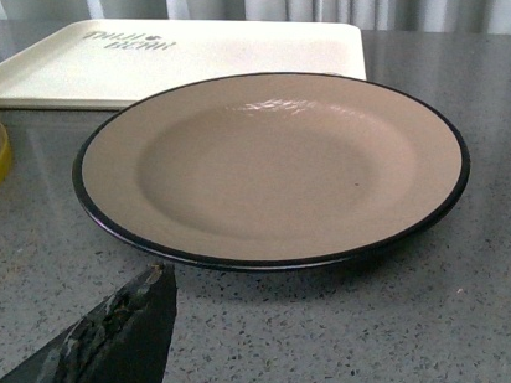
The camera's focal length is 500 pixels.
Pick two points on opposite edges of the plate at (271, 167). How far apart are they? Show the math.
Actual size ≈ 21.2 cm
Edges: (72, 172), (469, 172)
Apparent size = 469 − 72 = 397 px
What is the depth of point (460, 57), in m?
0.593
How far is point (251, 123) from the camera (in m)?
0.366
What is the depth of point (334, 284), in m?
0.259
